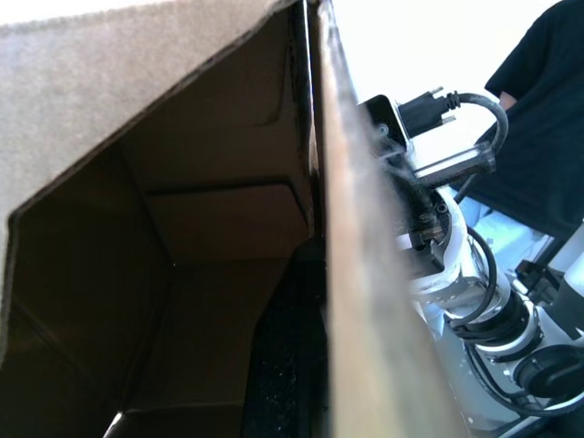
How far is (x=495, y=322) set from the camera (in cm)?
29.3

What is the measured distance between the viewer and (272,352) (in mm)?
64

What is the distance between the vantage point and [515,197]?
92.0 centimetres

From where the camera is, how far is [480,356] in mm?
328

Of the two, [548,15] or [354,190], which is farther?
[548,15]

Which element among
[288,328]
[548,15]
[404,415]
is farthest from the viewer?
[548,15]

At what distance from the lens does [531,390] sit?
0.31 m

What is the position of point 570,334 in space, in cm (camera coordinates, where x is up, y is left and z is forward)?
(-10.0, -24.0, 30.6)

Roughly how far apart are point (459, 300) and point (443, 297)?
0.02 m

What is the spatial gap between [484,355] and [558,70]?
0.88 metres

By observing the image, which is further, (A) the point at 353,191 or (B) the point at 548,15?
(B) the point at 548,15

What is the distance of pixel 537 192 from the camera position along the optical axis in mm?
908

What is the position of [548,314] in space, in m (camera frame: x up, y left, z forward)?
(-0.087, -0.232, 0.320)

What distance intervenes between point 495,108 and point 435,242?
80 mm

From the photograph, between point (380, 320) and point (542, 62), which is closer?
point (380, 320)

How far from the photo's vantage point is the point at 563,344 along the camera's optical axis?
305 mm

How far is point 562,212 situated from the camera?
0.90 metres

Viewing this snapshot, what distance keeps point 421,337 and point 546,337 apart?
338mm

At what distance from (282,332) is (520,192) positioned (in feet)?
3.41

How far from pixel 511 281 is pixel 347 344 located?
35.3cm

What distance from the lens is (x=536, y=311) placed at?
30.6 cm

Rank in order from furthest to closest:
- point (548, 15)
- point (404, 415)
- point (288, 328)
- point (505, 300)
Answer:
point (548, 15) > point (505, 300) > point (288, 328) > point (404, 415)

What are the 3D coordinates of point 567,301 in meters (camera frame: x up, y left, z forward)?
(-0.076, -0.250, 0.322)
